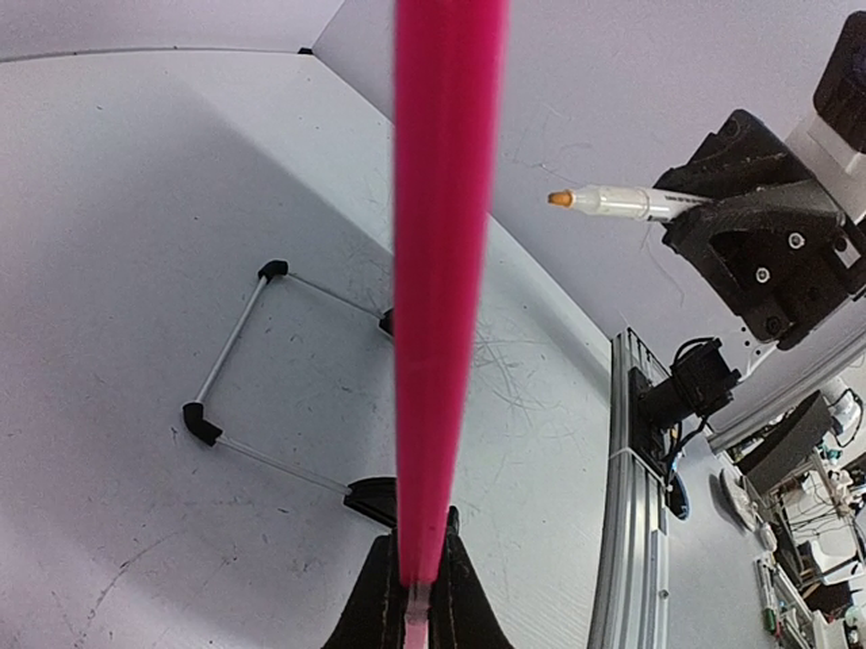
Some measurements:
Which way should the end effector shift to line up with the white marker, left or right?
right
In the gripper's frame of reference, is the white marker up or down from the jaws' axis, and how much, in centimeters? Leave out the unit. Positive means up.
6.4
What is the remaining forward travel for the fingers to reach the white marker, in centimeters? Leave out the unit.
6.3
